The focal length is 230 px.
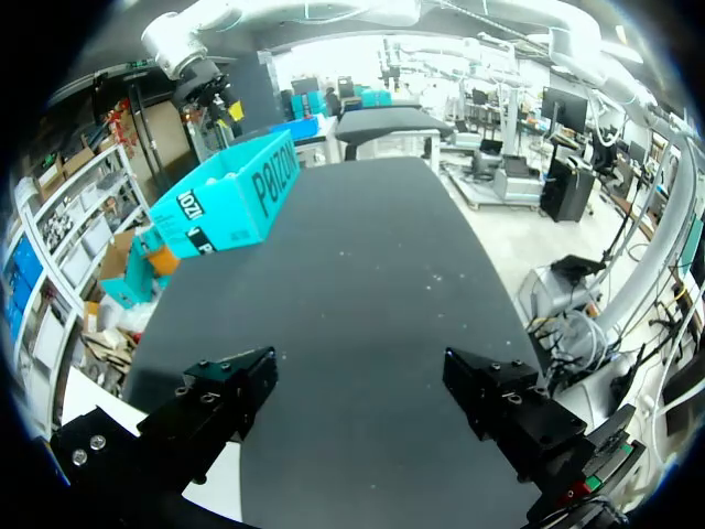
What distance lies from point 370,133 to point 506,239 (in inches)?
45.86

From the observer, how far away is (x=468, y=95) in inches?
103.90

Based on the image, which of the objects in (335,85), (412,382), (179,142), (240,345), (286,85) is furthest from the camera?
(335,85)

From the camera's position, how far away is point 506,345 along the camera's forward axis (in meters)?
0.242

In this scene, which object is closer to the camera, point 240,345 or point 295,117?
point 240,345

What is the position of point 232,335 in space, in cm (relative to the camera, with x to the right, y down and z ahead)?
(-18.9, 9.7, 30.5)

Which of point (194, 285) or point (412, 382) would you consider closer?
point (412, 382)

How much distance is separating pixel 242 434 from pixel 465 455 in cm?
22.3

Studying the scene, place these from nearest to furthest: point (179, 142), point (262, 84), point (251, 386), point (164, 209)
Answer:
point (251, 386) < point (164, 209) < point (262, 84) < point (179, 142)

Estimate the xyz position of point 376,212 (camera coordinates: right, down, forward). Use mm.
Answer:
(37, -124, 480)

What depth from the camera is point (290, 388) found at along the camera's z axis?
24.5cm

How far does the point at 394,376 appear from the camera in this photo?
0.796 feet

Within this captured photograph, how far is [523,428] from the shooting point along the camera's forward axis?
1.63 inches

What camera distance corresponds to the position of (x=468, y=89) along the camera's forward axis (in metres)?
2.606

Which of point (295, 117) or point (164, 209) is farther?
point (295, 117)

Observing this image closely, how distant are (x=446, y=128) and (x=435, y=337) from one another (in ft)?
4.325

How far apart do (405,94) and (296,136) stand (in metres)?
3.072

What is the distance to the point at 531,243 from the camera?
1.378 meters

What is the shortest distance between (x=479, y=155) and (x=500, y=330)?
2.280 metres

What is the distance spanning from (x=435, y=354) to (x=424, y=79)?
4191 millimetres

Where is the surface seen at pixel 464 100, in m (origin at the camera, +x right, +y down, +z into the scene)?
(1.673, -2.697, 2.683)

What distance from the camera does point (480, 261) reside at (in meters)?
0.347

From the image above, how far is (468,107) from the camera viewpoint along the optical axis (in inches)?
108.75
